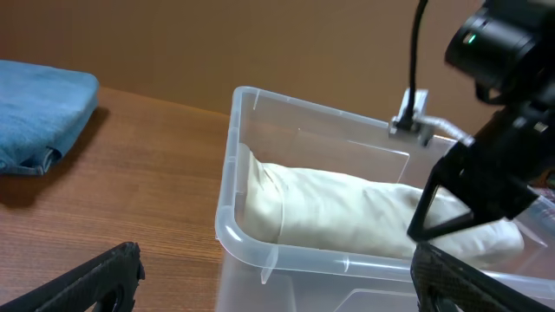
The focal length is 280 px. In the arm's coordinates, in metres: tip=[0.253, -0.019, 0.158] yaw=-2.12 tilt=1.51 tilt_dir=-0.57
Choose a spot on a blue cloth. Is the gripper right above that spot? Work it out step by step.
Blue cloth: pixel (35, 113)
Spot straight below the gripper: below the picture
Error right in the picture ≈ -0.270 m
Error up in the picture ≈ 0.254 m
Picture right, in the arm's axes = (cos(yaw), sin(yaw)) = (cos(-2.12), sin(-2.12)) = (-0.522, -0.853)
Picture up, in the arm's axes = (-sin(yaw), cos(yaw)) = (0.853, -0.522)
Move = error right · picture right + error up · picture up = -0.270 · (-0.522, -0.853) + 0.254 · (0.853, -0.522) = (0.358, 0.098) m
Target = tip + move = (0.253, -0.019) + (0.358, 0.098) = (0.611, 0.079) m
Distance to move = √(0.358² + 0.098²) = 0.371 m
Lined up (within 0.02 m)? 0.371 ≥ 0.02, so no
